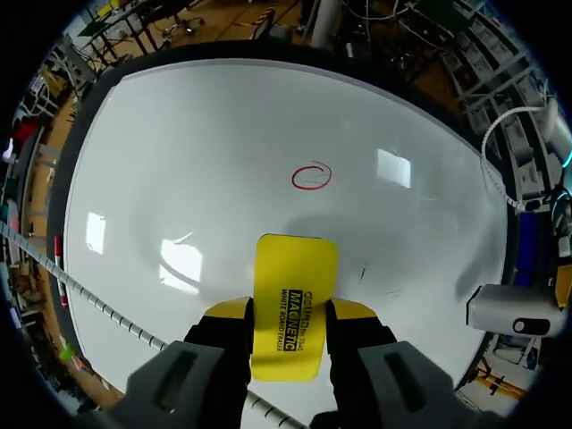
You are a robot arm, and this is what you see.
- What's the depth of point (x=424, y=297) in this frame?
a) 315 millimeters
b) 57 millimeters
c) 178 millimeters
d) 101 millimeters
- c
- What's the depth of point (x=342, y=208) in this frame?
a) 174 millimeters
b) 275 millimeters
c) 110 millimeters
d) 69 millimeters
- a
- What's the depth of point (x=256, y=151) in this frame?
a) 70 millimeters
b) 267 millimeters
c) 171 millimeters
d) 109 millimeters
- c
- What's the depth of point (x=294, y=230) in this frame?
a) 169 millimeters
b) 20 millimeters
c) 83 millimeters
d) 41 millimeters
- a
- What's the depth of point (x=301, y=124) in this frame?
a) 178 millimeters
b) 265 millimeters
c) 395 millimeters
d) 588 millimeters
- a
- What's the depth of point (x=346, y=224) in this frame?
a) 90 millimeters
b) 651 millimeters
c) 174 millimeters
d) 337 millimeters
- c
